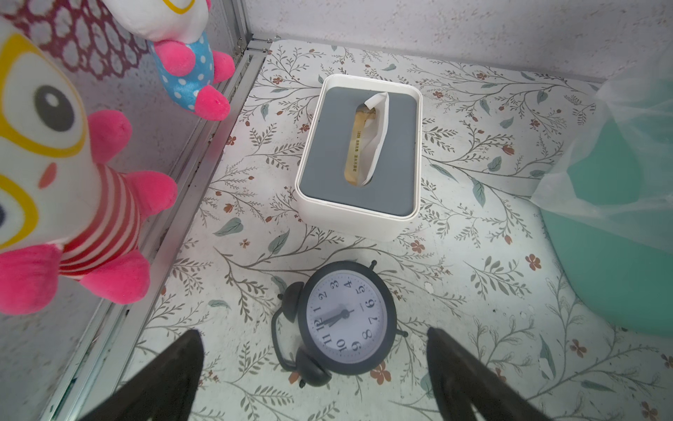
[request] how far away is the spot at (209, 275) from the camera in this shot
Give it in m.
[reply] Roughly 0.249 m
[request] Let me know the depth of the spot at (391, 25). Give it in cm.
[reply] Roughly 41.2 cm
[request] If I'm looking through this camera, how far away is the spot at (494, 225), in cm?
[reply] Roughly 27.0 cm
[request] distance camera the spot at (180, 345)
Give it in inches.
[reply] Roughly 3.1 in
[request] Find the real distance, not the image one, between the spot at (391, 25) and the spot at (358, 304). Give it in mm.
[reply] Roughly 443 mm
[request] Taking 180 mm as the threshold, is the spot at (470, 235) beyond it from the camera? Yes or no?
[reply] Yes
